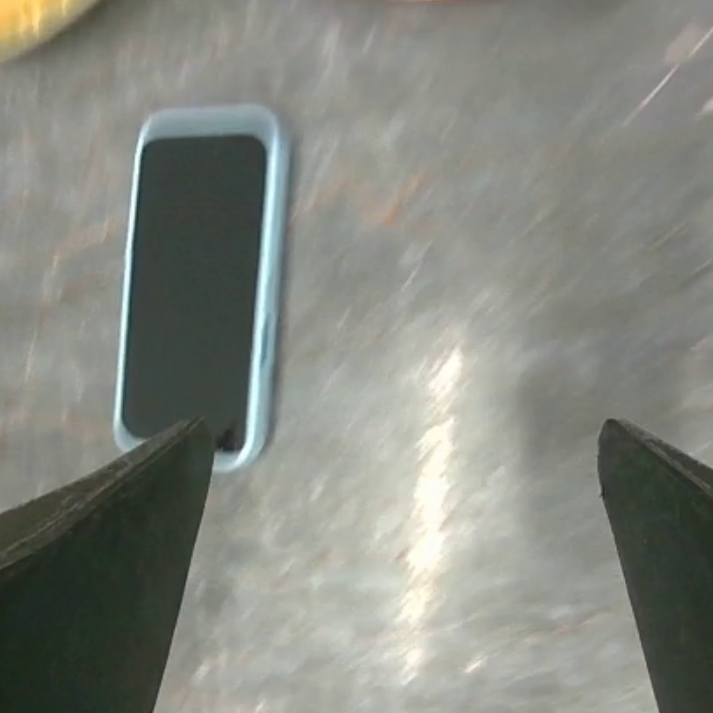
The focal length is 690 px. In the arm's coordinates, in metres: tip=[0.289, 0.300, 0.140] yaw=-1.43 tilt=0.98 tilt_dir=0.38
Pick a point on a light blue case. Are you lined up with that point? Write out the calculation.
Light blue case: pixel (258, 121)
Spot straight below the gripper: (514, 416)
Gap right in the picture ≈ -0.106 m
Gap up in the picture ≈ 0.126 m
Picture right, in the arm's axes = (cos(yaw), sin(yaw)) = (cos(-1.43), sin(-1.43)) = (0.140, -0.990)
Picture up, in the arm's axes = (-sin(yaw), cos(yaw)) = (0.990, 0.140)
Move = gap right × picture right + gap up × picture up = -0.106 × (0.140, -0.990) + 0.126 × (0.990, 0.140) = (0.110, 0.123) m
Goal = tip + move = (0.289, 0.300) + (0.110, 0.123) = (0.399, 0.423) m
Distance to move = √(0.110² + 0.123²) = 0.165 m
Lined up (within 0.02 m)? 0.165 ≥ 0.02, so no
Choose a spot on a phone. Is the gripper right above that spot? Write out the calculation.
Phone: pixel (198, 323)
Spot straight below the gripper: (514, 416)
Gap right in the picture ≈ -0.135 m
Gap up in the picture ≈ 0.040 m
Picture right, in the arm's axes = (cos(yaw), sin(yaw)) = (cos(-1.43), sin(-1.43)) = (0.140, -0.990)
Picture up, in the arm's axes = (-sin(yaw), cos(yaw)) = (0.990, 0.140)
Move = gap right × picture right + gap up × picture up = -0.135 × (0.140, -0.990) + 0.040 × (0.990, 0.140) = (0.021, 0.139) m
Goal = tip + move = (0.289, 0.300) + (0.021, 0.139) = (0.310, 0.439) m
Distance to move = √(0.021² + 0.139²) = 0.141 m
Lined up (within 0.02 m)? 0.141 ≥ 0.02, so no
